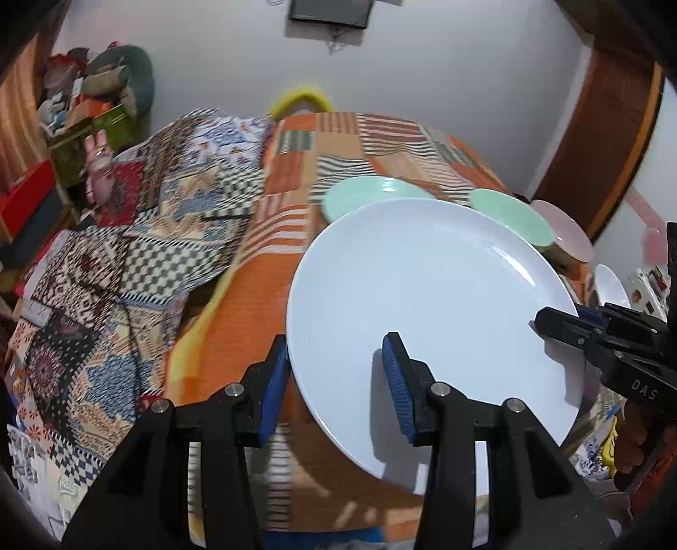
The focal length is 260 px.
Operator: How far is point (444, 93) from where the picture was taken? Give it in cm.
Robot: 126.0 centimetres.
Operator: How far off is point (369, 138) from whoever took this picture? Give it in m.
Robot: 0.659 metres.
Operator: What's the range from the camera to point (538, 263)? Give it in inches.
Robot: 6.3 inches.
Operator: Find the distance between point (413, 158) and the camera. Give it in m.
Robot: 0.580 metres.
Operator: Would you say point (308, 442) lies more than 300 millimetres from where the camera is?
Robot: No.
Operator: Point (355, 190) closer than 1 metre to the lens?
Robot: Yes.
